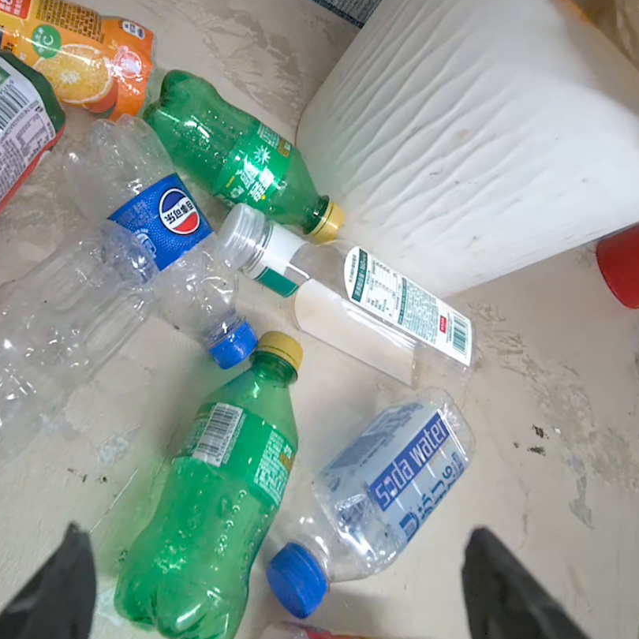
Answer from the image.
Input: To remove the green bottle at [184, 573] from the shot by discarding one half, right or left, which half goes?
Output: left
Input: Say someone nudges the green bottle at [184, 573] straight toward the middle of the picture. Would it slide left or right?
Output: right
